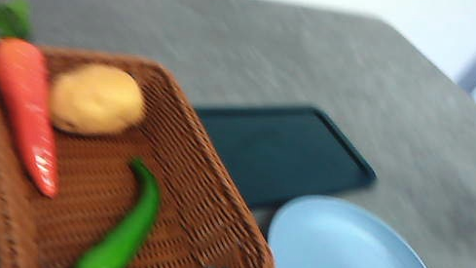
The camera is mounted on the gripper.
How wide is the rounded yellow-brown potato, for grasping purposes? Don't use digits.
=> Eighty-three millimetres.
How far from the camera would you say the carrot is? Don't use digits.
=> Three hundred sixty-nine millimetres.
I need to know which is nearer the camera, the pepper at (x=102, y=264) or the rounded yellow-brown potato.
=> The pepper.
